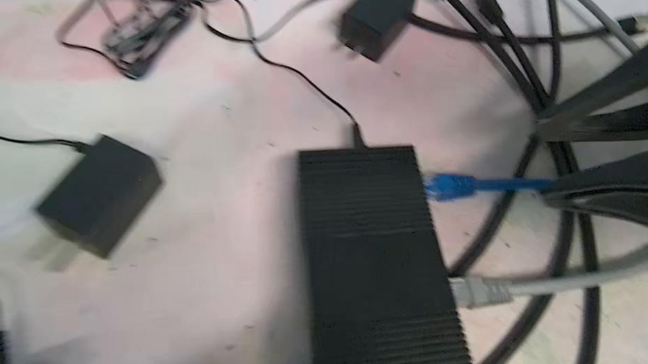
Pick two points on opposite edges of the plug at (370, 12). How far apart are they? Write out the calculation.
Real size ≈ 3.6 cm
Edge pixels: (355, 1), (398, 34)
Size in pixels = √((398 − 355)² + (34 − 1)²) = 54 px
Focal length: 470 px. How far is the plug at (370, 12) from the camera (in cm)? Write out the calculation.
Distance = focal length × real size / size in pixels = 470 × 3.6 / 54 = 31.3 cm
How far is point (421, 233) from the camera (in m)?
0.23
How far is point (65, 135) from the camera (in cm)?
27.6
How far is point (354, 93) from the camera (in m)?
0.31
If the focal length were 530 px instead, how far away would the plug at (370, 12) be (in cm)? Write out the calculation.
Distance = focal length × real size / size in pixels = 530 × 3.6 / 54 = 35.3 cm
